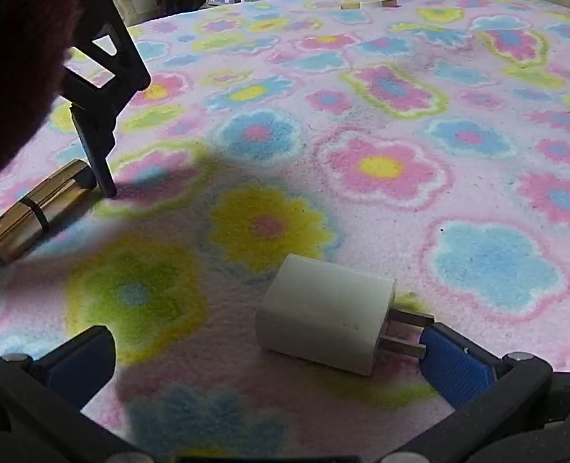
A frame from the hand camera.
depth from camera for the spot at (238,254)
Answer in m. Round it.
0.20 metres or so.
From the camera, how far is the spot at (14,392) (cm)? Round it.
Close to 7 centimetres.
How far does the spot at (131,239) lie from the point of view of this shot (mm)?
209 millimetres.
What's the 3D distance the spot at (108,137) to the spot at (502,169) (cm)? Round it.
About 20 centimetres.
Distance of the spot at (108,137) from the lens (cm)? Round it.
Approximately 21 centimetres.
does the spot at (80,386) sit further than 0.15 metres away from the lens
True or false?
False.
